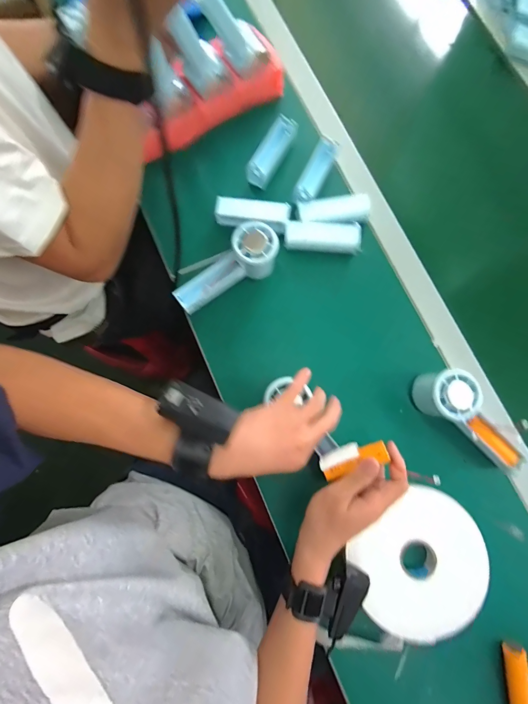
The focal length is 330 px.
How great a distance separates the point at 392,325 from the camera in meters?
0.522

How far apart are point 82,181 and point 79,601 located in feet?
1.224

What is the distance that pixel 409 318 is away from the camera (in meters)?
0.508

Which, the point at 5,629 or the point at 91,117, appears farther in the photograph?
the point at 91,117

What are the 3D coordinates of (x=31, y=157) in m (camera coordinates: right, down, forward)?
(-0.228, -0.191, 0.322)

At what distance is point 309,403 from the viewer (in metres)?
0.367

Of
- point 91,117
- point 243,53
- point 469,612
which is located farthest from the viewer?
point 243,53

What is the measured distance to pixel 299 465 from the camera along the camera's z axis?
1.173 feet

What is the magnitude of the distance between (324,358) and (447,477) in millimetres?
247

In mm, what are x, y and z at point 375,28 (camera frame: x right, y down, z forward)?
(630, -1833, 1858)

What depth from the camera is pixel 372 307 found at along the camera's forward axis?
532 mm

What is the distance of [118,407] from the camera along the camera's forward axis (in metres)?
0.297

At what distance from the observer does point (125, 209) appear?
37.5cm

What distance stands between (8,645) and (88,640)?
0.062 metres

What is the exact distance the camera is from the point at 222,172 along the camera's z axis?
0.568 metres

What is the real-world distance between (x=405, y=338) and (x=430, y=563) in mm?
300

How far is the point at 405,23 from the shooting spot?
1852 mm

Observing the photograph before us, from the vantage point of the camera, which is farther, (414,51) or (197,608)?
(414,51)

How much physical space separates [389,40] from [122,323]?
94.36 inches

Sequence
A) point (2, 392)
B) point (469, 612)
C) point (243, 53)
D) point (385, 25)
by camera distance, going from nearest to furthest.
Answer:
point (2, 392) < point (469, 612) < point (243, 53) < point (385, 25)

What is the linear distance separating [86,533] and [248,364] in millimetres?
337

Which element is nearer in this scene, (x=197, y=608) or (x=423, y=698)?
(x=197, y=608)

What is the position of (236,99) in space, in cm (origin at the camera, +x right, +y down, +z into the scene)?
(-4.2, -38.3, 49.8)
